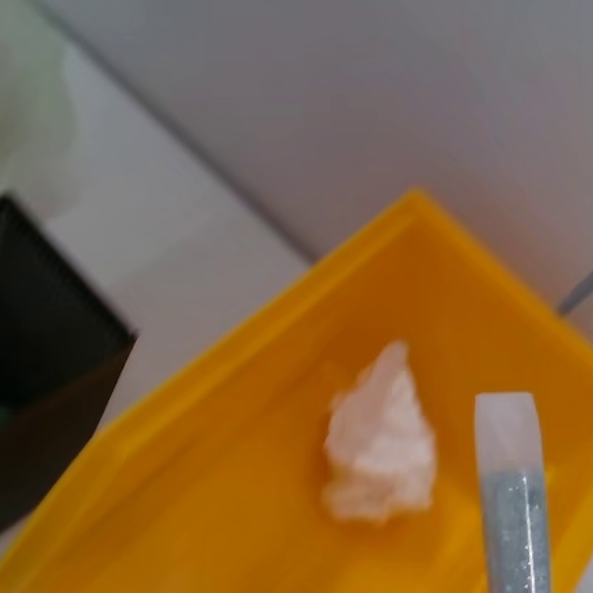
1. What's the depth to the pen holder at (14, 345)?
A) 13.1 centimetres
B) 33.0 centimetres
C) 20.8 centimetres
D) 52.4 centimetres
B) 33.0 centimetres
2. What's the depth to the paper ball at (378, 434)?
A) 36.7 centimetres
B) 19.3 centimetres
A) 36.7 centimetres
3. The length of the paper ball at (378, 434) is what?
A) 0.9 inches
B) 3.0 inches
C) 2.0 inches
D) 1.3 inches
B) 3.0 inches
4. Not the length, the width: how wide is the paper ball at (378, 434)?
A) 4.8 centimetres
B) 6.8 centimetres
A) 4.8 centimetres
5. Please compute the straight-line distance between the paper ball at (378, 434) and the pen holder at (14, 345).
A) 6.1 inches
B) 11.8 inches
A) 6.1 inches
